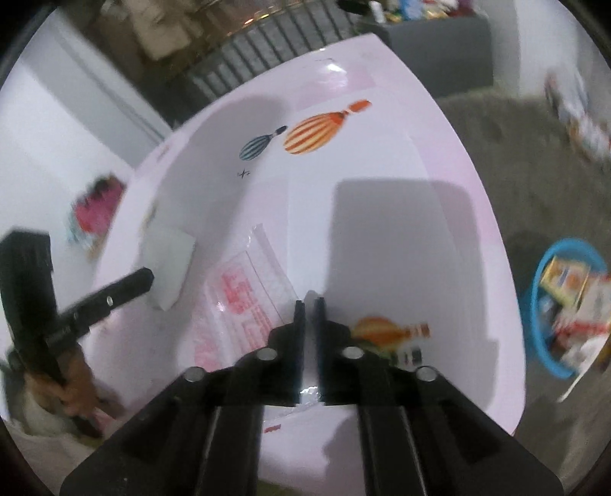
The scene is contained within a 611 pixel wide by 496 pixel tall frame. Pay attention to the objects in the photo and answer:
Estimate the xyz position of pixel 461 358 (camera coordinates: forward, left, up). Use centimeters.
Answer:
(9.2, -7.4, -5.3)

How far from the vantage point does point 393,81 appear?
204 mm

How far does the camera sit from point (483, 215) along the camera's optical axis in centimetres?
11.8

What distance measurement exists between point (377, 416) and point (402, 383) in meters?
0.022

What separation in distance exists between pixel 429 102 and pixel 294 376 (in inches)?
9.58

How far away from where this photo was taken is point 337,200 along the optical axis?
162 mm

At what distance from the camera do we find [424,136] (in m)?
0.157

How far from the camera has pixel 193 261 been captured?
0.199 metres

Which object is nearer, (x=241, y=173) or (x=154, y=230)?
(x=241, y=173)

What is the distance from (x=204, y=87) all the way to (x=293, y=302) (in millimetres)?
2622

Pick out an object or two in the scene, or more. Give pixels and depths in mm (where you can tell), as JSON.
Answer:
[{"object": "napkin", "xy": [168, 263], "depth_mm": 218}, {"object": "blue basket", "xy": [565, 305]}]

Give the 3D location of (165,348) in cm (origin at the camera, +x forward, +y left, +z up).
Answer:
(17.1, 13.4, -8.8)

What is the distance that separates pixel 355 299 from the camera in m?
0.128

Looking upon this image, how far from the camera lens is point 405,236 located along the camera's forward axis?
0.131 metres

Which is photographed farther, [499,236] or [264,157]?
[264,157]

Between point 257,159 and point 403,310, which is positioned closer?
point 403,310

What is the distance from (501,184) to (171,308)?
84.2cm

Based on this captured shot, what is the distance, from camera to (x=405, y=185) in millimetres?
146
